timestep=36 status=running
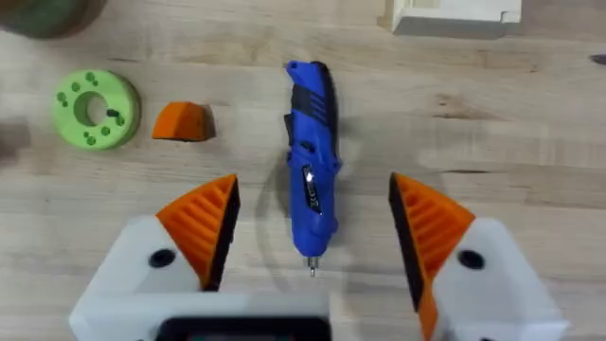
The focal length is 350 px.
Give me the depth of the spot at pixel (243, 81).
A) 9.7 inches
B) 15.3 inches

B

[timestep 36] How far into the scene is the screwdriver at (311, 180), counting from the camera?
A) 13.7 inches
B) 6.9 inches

A

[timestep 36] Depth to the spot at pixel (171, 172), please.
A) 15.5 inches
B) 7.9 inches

A

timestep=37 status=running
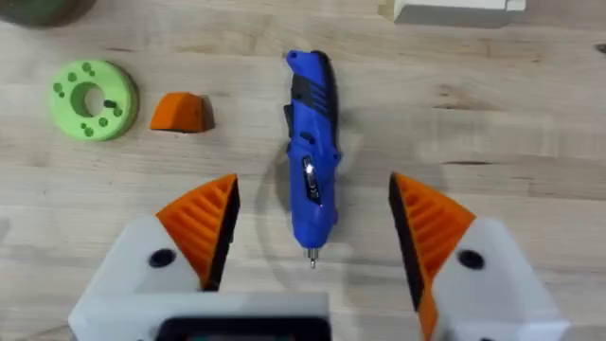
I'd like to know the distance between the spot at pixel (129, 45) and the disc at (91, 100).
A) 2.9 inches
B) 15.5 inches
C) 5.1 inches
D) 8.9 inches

A

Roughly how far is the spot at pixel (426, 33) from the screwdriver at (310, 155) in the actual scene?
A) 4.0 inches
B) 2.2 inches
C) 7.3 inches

C

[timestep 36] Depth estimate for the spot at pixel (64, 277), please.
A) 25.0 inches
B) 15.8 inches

B

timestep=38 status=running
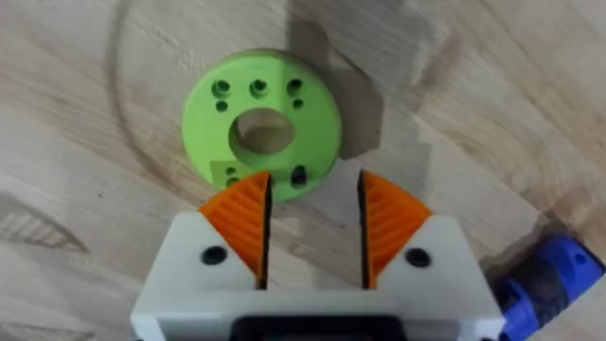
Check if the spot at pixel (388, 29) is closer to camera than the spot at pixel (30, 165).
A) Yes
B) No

A

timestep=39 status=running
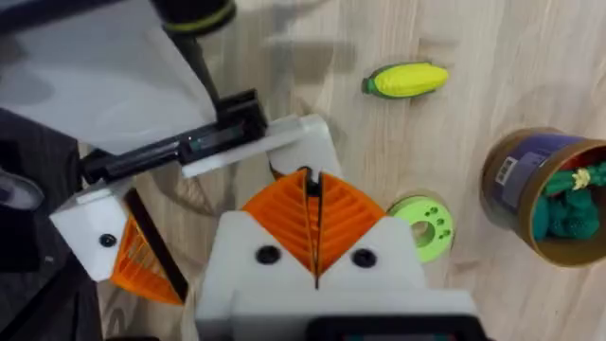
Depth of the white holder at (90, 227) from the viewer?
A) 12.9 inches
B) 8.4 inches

B

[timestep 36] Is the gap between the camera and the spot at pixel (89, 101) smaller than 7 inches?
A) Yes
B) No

B

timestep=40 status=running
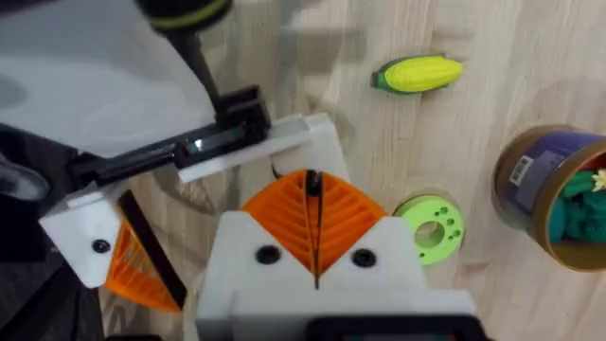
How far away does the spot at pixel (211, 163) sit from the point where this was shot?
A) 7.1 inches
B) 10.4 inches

A

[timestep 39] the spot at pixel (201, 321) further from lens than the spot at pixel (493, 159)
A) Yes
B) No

B

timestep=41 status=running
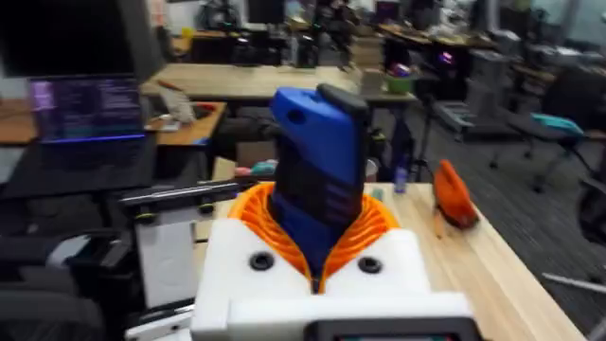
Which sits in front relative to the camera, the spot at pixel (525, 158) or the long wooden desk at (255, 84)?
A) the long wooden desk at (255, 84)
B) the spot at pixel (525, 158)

A

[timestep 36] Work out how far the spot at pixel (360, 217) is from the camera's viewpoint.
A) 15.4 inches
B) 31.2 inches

A

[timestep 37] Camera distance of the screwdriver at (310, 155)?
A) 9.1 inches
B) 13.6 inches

B

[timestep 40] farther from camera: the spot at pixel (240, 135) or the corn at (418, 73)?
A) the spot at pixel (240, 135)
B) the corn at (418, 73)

B

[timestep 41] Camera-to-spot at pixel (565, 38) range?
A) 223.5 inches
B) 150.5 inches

B

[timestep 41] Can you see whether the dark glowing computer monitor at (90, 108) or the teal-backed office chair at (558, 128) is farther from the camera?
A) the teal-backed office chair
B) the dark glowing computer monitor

A

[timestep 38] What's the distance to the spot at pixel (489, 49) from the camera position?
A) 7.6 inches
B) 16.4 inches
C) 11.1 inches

A

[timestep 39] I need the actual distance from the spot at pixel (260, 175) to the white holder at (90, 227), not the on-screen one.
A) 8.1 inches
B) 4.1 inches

A

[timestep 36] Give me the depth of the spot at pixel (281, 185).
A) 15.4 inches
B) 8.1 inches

A

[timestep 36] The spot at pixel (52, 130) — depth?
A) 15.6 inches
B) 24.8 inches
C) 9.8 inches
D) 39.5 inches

A

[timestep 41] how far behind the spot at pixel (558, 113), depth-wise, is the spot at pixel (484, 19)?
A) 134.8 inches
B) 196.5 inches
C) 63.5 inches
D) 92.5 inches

C

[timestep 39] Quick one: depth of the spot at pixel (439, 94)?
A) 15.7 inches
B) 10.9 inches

A

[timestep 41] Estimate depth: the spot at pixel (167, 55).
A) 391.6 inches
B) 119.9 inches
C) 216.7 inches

B

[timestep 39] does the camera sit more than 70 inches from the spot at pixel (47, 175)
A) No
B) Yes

A

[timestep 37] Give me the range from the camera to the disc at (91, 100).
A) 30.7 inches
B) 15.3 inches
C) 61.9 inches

B

